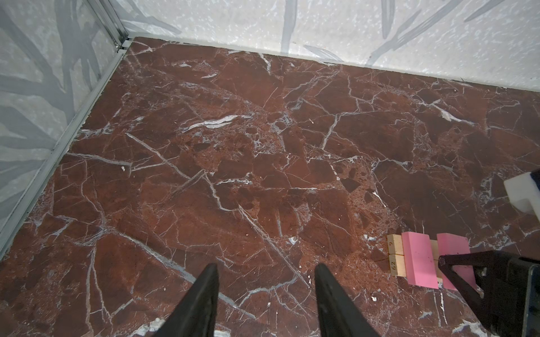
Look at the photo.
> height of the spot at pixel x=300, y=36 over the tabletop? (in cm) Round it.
Approx. 2 centimetres
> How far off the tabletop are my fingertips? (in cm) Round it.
Approx. 18 centimetres
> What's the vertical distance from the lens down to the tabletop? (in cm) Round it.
Approx. 28 centimetres
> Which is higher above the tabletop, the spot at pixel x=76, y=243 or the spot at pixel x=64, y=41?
The spot at pixel x=64, y=41
